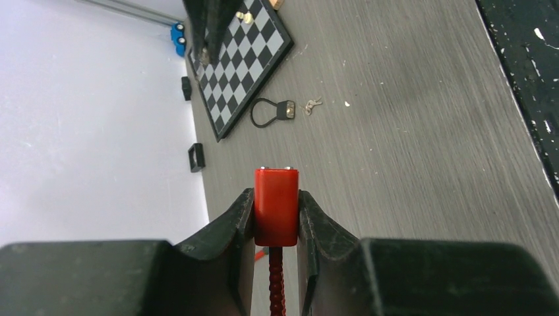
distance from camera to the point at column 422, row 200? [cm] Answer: 36.1 centimeters.
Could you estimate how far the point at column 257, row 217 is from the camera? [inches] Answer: 4.6 inches.
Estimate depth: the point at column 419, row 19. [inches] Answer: 14.2 inches.
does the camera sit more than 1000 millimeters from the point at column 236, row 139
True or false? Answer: False.
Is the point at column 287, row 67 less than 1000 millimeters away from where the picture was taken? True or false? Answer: True.
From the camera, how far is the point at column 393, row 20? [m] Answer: 0.386 meters.
